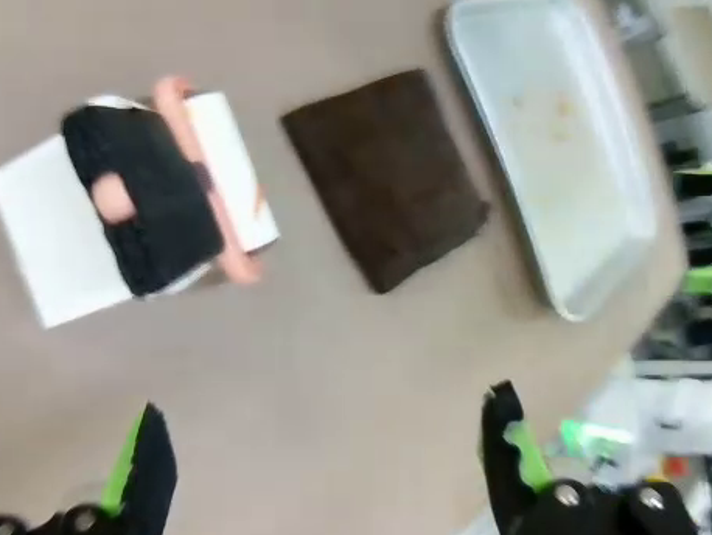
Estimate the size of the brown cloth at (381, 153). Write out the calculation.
Physical span ~ 16.1 cm
Opposite edges: (350, 92), (435, 260)
Span in pixels = sqrt((435 - 350)**2 + (260 - 92)**2) = 188 px
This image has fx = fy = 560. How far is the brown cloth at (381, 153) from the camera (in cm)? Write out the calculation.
Depth = focal length * physical span / span in pixels = 560 * 16.1 / 188 = 48.0 cm
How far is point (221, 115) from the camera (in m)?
0.353
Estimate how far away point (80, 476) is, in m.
0.329
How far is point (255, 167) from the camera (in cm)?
42.3
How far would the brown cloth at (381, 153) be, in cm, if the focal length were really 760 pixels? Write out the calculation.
Depth = focal length * physical span / span in pixels = 760 * 16.1 / 188 = 65.1 cm
